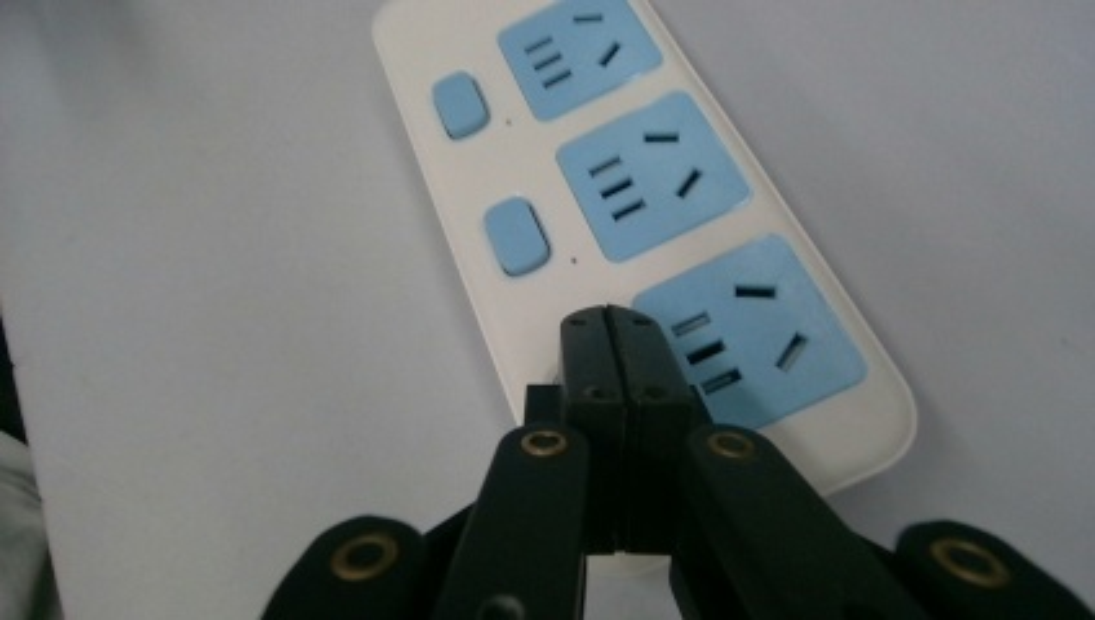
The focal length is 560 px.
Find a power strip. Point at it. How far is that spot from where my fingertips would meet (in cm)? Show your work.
Where the fingertips would meet: pixel (591, 342), depth ≈ 11.2 cm
Power strip: pixel (610, 202), depth ≈ 12.5 cm
Forward = object depth − fingertip depth = 12.5 − 11.2 = 1.3 cm
Right of the fingertips ≈ 0.5 cm
Down from the fingertips ≈ -3.0 cm
Straight-line distance = √(forward² + right² + down²) = √(1.3² + 0.5² + (-3.0)²) = 3.3 cm
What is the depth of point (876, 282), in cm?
13.5
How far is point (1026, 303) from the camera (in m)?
0.125
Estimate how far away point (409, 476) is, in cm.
14.5
